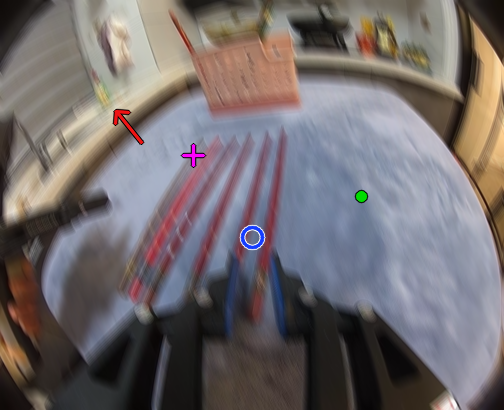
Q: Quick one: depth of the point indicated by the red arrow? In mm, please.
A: Approximately 443 mm.
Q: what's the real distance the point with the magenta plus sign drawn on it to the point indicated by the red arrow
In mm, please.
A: Somewhere around 451 mm.
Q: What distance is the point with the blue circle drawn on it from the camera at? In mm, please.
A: About 164 mm from the camera.
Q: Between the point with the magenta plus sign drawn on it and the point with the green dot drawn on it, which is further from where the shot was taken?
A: The point with the magenta plus sign drawn on it is farther.
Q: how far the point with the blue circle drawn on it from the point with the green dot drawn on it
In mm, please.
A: I get 111 mm.
